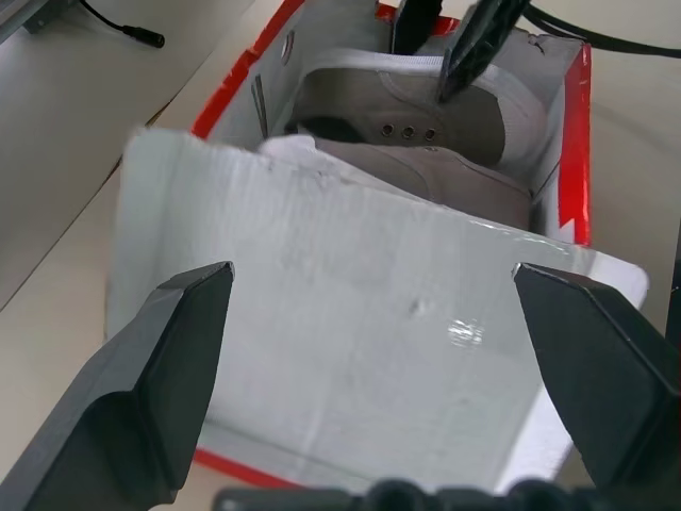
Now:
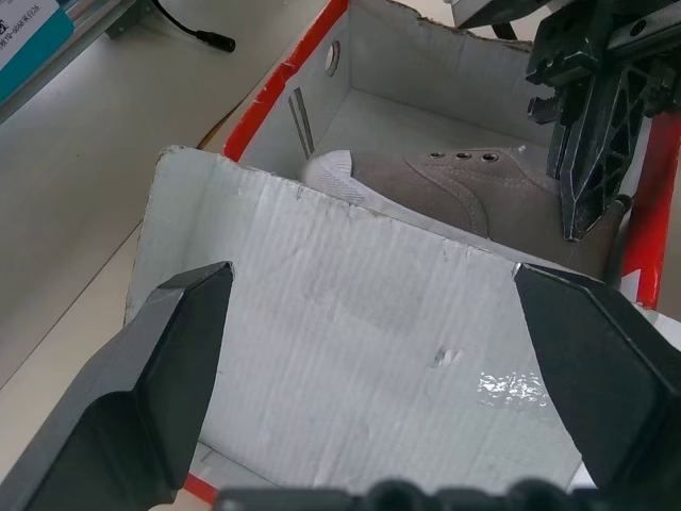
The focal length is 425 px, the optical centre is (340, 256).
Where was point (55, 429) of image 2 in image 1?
on the gripper
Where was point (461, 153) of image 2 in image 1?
[408, 130]
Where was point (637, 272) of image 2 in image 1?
[571, 221]
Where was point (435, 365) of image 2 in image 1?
[411, 316]
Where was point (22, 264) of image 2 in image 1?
out of view
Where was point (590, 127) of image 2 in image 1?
moved
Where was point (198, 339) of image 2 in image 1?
on the gripper
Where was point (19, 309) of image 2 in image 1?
out of view
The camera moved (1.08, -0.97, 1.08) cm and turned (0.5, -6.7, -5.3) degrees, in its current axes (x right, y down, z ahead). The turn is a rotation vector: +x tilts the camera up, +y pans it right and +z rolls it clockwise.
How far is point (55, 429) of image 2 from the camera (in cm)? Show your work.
Match in image 1: it moves with the camera, so can't triangulate
Estimated depth ≈ 5.7 cm
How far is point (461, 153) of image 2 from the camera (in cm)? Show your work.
Match in image 1: (408, 130)
Lens distortion: small
With the camera's turn undone = (408, 130) rotated by (-0.5, 6.7, 5.3) degrees = (471, 140)
Disparity in y = 140 - 153 = -13 px
Pixels from centre = 140 - 256 = -116 px
Depth = (focal length × move down - pixels from centre × move ahead) / disparity = (425 × (-0.97) - (-116) × 1.08) / (-13) = (-412.25 - (-125.28)) / (-13) = -286.97 / (-13) = 22.1 cm
